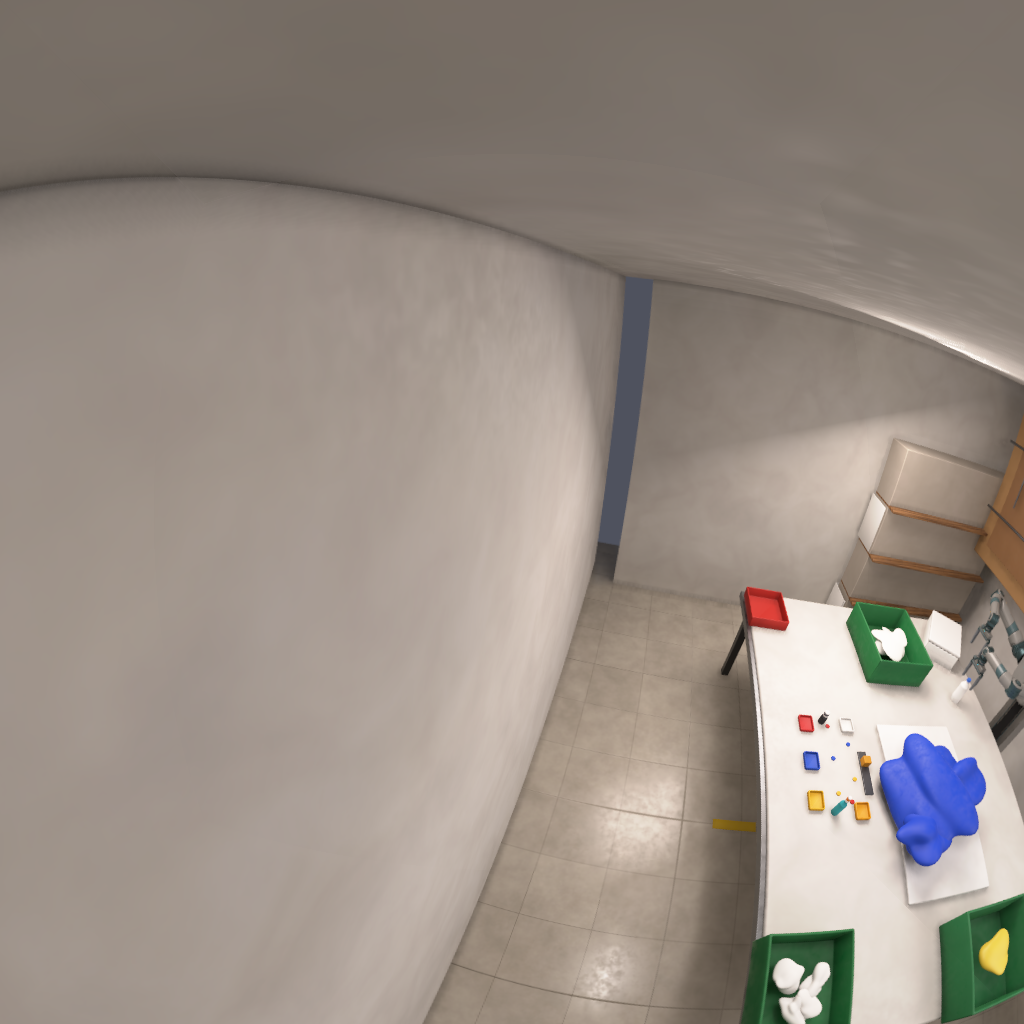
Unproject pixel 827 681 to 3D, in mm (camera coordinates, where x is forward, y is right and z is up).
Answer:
(2173, 1914, -1028)

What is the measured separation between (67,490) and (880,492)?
4.321 m

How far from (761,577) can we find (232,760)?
4.350 meters

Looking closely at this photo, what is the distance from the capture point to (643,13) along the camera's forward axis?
0.071 metres

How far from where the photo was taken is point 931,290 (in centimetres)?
37.8

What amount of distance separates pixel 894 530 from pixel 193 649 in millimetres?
4241

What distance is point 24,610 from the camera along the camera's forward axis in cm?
14.2

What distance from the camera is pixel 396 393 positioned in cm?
50.9

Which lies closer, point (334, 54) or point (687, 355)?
point (334, 54)

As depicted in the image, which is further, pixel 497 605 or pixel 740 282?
pixel 740 282

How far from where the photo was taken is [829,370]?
2.816 meters

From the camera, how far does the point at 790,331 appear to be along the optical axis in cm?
280.3

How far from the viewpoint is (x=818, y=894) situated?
111.1 cm

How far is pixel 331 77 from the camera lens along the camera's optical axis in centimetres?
11.0

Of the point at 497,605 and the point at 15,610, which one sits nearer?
the point at 15,610

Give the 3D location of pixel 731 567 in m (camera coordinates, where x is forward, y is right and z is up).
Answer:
(3.852, 2.023, -0.511)

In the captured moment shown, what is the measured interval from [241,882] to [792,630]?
10.415 feet

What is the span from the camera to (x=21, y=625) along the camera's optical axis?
13.9 cm

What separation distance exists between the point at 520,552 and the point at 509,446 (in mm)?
381

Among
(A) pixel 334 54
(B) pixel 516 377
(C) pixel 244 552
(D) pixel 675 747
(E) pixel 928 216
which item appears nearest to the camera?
(A) pixel 334 54

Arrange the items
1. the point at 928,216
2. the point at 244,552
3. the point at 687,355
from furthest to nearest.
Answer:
1. the point at 687,355
2. the point at 244,552
3. the point at 928,216

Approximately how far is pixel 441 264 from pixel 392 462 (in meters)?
0.273

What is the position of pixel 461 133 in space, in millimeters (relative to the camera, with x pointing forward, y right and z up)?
(198, -29, 218)
